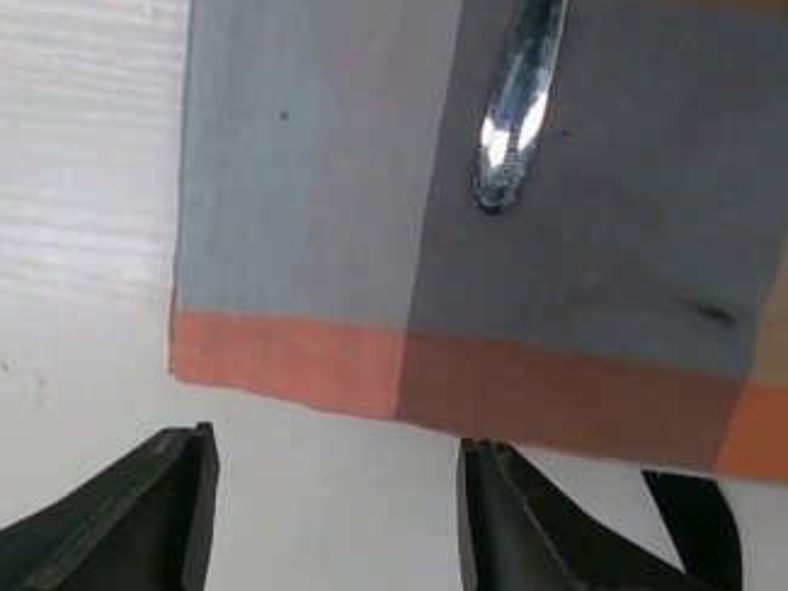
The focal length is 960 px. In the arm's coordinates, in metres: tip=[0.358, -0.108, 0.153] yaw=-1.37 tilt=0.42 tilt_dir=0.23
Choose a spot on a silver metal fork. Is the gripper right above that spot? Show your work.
Silver metal fork: pixel (527, 69)
Going straight down, the gripper lands at: (356, 197)
Error right in the image ≈ 0.045 m
Error up in the image ≈ 0.036 m
Image right, in the arm's axes = (cos(yaw), sin(yaw)) = (cos(-1.37), sin(-1.37)) = (0.199, -0.980)
Image up, in the arm's axes = (-sin(yaw), cos(yaw)) = (0.980, 0.199)
Move = error right × image right + error up × image up = 0.045 × (0.199, -0.980) + 0.036 × (0.980, 0.199) = (0.044, -0.037) m
Target = tip + move = (0.358, -0.108) + (0.044, -0.037) = (0.402, -0.145) m
Distance to move = √(0.044² + (-0.037)²) = 0.057 m
Lined up (within 0.02 m)? 0.057 ≥ 0.02, so no
